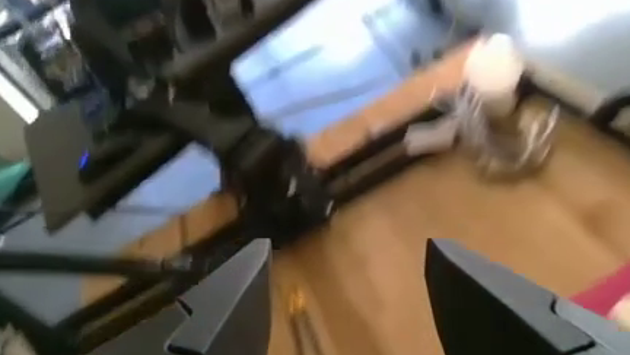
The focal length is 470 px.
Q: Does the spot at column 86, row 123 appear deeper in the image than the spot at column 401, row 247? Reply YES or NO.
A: YES
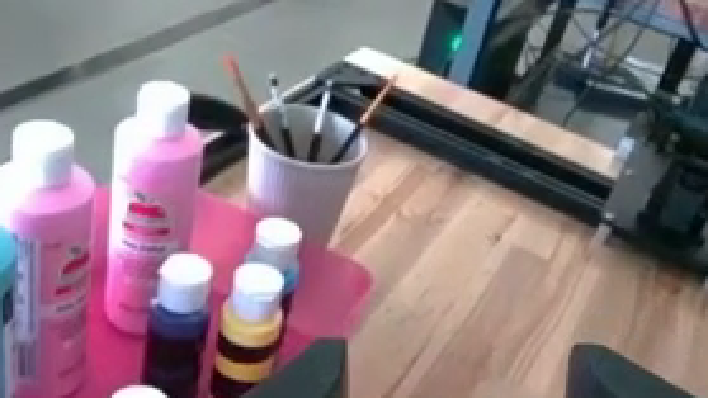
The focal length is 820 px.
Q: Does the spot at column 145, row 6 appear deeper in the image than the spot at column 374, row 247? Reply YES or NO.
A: YES
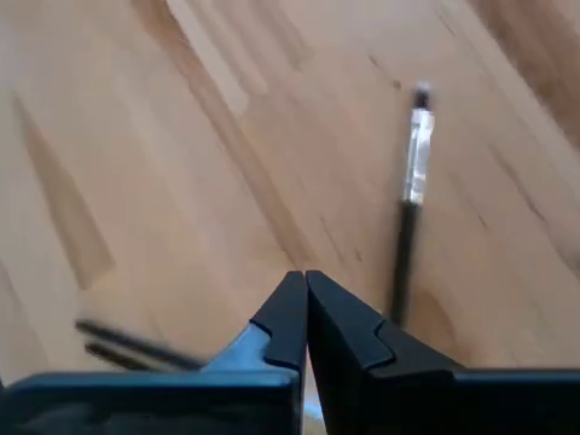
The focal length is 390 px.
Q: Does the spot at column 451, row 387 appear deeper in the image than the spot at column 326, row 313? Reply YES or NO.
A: NO
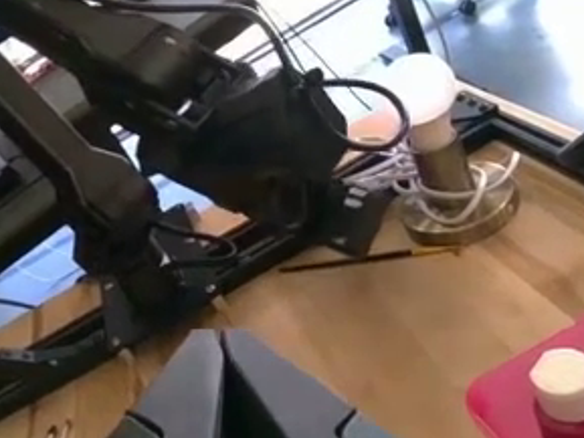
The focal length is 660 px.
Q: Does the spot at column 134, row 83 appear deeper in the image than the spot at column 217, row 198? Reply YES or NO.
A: NO
